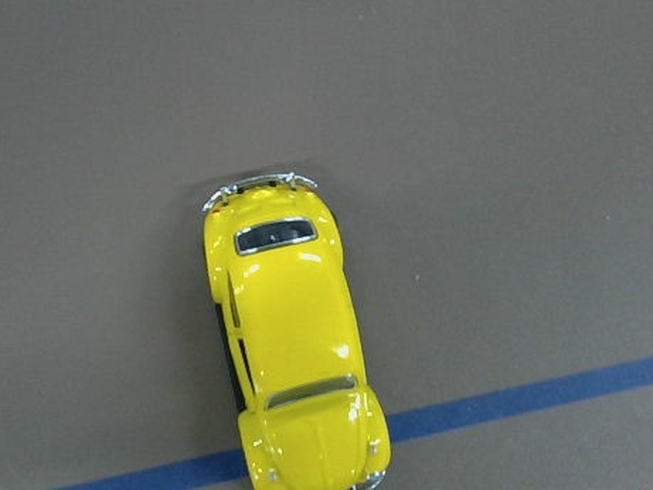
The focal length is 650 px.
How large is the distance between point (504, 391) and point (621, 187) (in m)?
0.093

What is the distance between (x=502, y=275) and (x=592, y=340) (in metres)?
0.043

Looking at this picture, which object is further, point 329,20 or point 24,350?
point 329,20

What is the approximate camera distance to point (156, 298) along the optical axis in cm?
23.1

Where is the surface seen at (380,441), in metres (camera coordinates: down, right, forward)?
(0.065, 0.018, 0.219)

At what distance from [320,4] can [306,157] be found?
6.1cm

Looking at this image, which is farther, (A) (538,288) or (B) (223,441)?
(A) (538,288)

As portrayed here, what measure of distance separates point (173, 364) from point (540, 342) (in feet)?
0.449

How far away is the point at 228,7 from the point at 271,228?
0.093 meters

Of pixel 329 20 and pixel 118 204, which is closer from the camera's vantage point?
pixel 118 204

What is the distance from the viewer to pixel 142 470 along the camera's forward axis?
0.735ft

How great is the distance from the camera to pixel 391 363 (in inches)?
9.52

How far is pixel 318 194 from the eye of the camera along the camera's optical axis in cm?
24.5

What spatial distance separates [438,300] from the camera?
0.814 feet

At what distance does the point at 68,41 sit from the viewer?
9.36 inches

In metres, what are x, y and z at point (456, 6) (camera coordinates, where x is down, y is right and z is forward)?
(-0.094, 0.051, 0.261)

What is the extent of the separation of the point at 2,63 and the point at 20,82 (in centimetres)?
1.0

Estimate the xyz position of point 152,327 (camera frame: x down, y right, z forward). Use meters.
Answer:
(0.030, -0.062, 0.230)

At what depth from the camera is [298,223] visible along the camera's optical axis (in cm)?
21.9

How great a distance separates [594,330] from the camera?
10.10 inches

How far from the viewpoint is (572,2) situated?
0.884 feet
